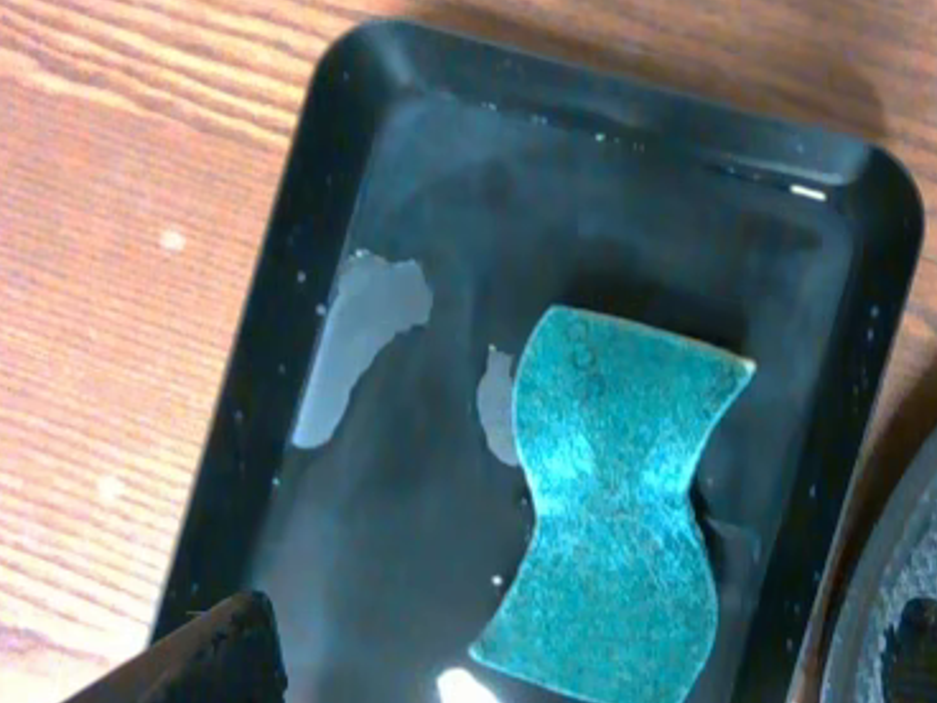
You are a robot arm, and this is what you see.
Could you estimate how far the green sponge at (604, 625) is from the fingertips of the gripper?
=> The Euclidean distance from the gripper fingertips to the green sponge is 0.161 m.
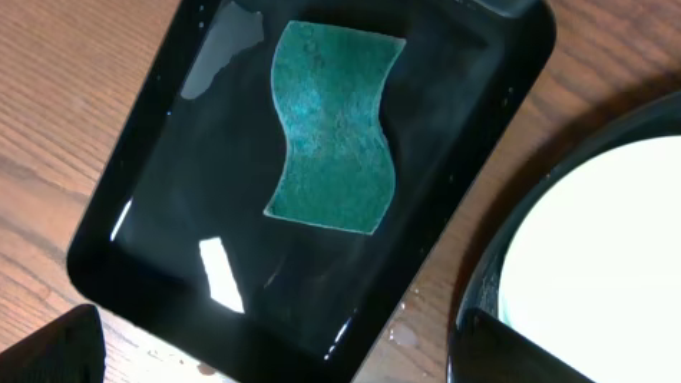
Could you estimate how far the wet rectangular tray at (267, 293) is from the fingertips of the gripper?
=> The Euclidean distance from the gripper fingertips to the wet rectangular tray is 0.222 m.
